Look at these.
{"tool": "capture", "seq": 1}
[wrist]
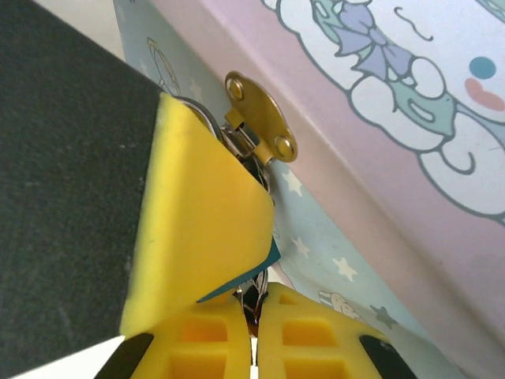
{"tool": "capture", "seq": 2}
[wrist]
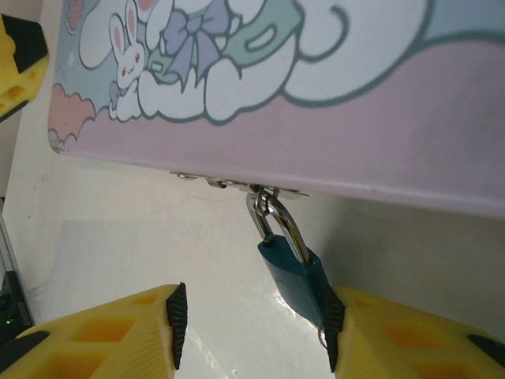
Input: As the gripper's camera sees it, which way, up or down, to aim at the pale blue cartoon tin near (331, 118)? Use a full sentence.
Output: In the camera picture, the vertical way to aim at the pale blue cartoon tin near (331, 118) is up.
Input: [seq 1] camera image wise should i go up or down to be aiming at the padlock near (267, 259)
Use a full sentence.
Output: For the fingers to point right at the padlock near (267, 259), the wrist-cam view says move up.
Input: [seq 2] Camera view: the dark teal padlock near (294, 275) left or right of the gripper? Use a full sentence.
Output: Relative to the end effector, the dark teal padlock near (294, 275) falls on the right.
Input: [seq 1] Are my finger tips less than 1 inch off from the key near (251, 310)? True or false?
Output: true
